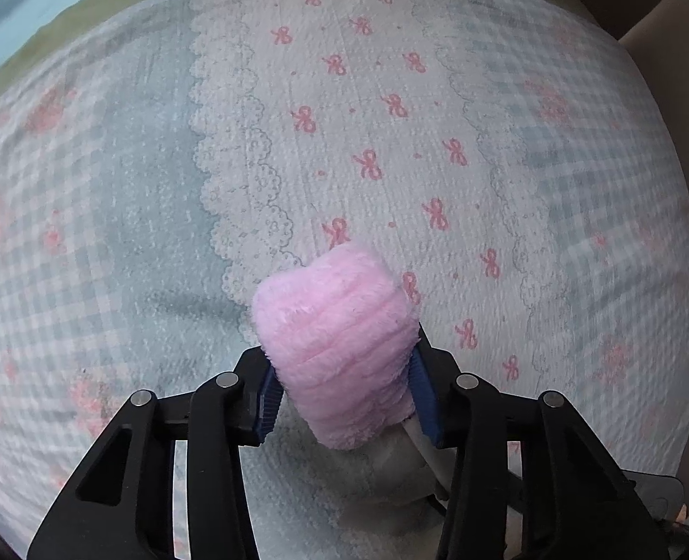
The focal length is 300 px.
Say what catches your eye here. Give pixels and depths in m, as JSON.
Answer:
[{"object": "grey cloth", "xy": [397, 477], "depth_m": 0.135}, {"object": "patterned bedspread", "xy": [397, 121], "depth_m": 0.135}]

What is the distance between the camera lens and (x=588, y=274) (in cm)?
15.2

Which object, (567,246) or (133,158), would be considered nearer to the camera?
(133,158)

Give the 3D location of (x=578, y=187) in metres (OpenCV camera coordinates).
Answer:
(0.160, -0.058, 0.152)

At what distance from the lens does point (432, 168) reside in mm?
137

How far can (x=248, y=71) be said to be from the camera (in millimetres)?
125

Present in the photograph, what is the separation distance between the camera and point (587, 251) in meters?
0.152

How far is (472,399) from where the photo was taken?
0.228ft

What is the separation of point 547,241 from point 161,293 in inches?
8.20

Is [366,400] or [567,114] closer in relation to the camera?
[366,400]

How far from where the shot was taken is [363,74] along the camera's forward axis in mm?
133

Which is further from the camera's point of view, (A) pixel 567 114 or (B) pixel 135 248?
(A) pixel 567 114

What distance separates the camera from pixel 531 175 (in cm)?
14.6

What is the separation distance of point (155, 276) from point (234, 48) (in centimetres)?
13.0

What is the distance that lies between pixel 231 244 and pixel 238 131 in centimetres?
5.5

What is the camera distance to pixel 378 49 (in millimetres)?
134

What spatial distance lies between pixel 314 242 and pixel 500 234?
0.316 ft

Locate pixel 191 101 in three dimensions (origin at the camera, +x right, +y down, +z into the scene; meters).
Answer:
(-0.081, -0.091, 0.121)
